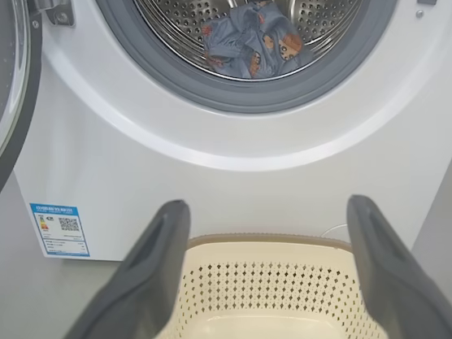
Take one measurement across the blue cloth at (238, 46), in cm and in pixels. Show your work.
Real size: about 14.2 cm
Opposite edges: (205, 57), (296, 29)
Size in the image = sqrt((296 - 205)^2 + (57 - 29)^2) = 95 px
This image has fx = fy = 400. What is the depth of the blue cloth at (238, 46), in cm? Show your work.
Depth = focal length * real size / size in the image = 400 * 14.2 / 95 = 59.8 cm
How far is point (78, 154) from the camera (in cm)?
49.0
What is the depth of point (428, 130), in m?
0.489
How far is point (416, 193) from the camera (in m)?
0.545
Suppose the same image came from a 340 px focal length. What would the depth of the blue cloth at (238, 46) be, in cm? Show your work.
Depth = focal length * real size / size in the image = 340 * 14.2 / 95 = 50.8 cm
